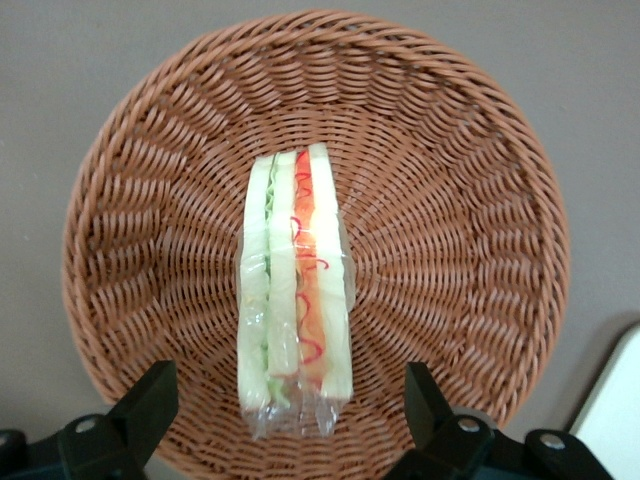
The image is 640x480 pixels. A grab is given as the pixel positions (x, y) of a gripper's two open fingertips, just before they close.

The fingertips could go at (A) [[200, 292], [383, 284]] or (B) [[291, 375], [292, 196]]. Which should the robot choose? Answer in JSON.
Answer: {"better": "A", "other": "finger_hits_object"}

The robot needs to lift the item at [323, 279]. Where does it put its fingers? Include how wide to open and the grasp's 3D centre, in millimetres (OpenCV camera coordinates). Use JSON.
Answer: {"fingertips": [[215, 282], [370, 261]], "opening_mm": 74, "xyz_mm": [-14, 13, 184]}

